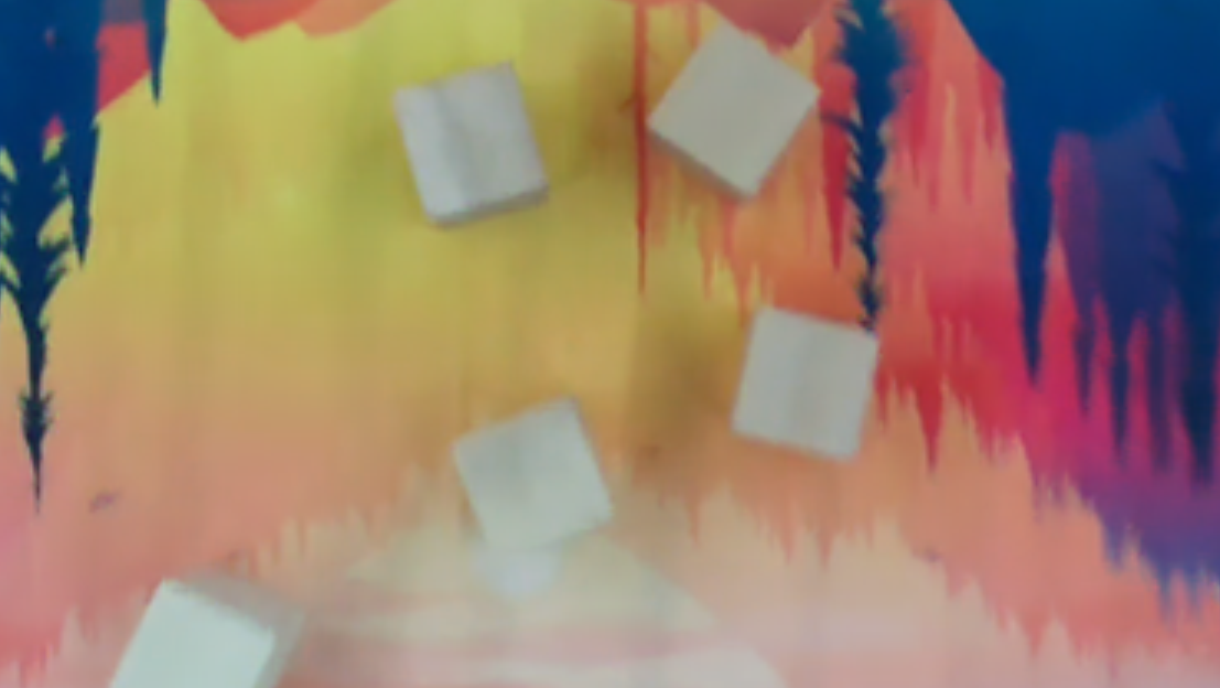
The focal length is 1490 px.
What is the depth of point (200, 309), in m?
0.351
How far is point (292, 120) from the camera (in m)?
0.349
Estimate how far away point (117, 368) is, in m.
0.352
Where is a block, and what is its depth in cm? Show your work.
Pixel: (808, 372)
Opposite edges: (790, 448), (822, 323)
Span in the image = sqrt((822 - 790)**2 + (448 - 323)**2) = 129 px
Actual span ~ 3.1 cm
Distance from the camera = focal length * actual span / span in the image = 1490 * 3.1 / 129 = 35.8 cm
